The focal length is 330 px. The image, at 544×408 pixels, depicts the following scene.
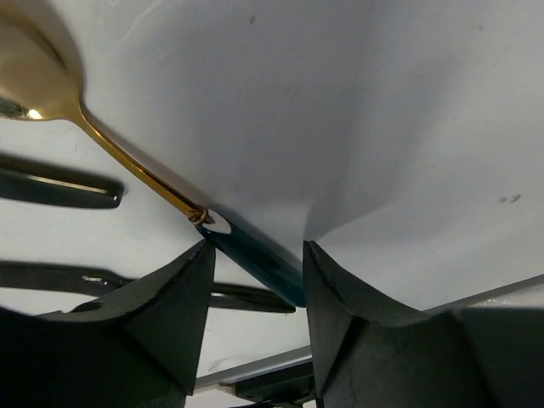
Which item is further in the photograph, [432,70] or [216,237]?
[216,237]

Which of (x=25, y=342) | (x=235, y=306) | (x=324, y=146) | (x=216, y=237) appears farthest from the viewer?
(x=235, y=306)

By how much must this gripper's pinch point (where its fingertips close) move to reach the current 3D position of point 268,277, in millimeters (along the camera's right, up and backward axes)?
(5, -16, -6)

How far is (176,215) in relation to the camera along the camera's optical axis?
0.449 feet

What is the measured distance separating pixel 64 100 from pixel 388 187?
4.47 inches

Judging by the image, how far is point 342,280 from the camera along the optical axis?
9.6 cm

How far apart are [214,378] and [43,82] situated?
0.274 m

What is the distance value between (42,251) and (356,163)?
14.4cm

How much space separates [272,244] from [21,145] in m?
0.102

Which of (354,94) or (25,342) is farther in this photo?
(354,94)

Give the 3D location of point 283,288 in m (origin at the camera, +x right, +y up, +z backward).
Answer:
(0.006, -0.040, -0.161)

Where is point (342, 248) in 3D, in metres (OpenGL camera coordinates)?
(0.034, -0.020, -0.160)

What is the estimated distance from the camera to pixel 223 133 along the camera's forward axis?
0.108 metres

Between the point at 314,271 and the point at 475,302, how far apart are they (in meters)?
0.151

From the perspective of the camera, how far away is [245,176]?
0.122 metres

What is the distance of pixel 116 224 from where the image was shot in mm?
139

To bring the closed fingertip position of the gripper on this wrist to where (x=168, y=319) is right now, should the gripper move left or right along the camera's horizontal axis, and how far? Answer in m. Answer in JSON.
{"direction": "left", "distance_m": 0.020}

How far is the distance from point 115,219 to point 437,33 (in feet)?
0.426

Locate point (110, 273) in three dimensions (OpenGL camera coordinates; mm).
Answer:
(-81, -34, -167)

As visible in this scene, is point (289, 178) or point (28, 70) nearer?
point (28, 70)

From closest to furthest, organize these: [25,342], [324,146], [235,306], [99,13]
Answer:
[25,342] → [99,13] → [324,146] → [235,306]

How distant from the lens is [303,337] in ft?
0.786

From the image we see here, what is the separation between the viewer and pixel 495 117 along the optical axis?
0.355 feet

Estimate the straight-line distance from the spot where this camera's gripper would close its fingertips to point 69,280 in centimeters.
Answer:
9.8

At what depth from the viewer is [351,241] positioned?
6.14 inches

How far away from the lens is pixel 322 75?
9.5cm

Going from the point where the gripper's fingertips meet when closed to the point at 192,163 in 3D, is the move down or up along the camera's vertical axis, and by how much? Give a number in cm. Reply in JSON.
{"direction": "up", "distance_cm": 3.3}
